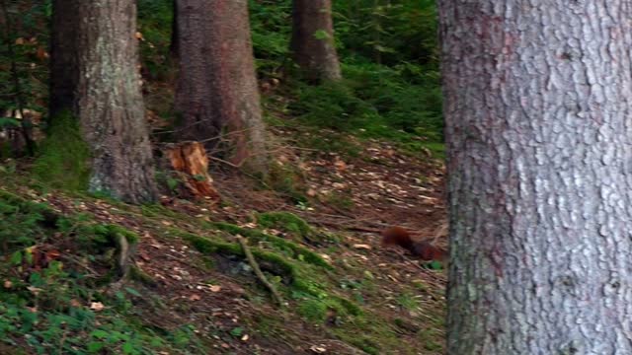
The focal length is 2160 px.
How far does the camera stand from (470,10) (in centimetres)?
899

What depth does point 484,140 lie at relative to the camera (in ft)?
29.6

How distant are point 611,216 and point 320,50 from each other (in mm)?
21141

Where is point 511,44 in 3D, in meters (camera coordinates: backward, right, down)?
(-8.82, 0.80, -0.54)

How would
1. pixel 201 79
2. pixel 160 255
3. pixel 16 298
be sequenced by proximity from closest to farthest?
pixel 16 298 → pixel 160 255 → pixel 201 79

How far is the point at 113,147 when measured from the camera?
17000 millimetres

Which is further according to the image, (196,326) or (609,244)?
(196,326)

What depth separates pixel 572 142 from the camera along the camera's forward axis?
8.73 meters

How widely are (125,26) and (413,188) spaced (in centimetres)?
849

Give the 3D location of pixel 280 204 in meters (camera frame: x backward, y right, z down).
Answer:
(-20.72, -0.34, 0.26)

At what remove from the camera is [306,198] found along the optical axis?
21.6m

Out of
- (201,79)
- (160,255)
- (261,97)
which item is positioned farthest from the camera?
(261,97)

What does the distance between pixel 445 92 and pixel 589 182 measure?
3.09 ft

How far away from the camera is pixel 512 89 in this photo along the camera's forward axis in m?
8.85

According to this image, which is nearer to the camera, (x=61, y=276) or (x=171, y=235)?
(x=61, y=276)

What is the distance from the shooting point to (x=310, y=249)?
59.5 feet

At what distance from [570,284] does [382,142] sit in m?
18.8

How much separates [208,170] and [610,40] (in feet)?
40.1

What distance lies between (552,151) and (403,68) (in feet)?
83.6

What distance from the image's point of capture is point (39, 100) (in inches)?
837

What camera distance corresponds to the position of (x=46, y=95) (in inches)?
846

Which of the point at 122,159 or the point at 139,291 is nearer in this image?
the point at 139,291

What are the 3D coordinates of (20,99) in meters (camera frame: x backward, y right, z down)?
(-19.39, -2.66, -0.71)
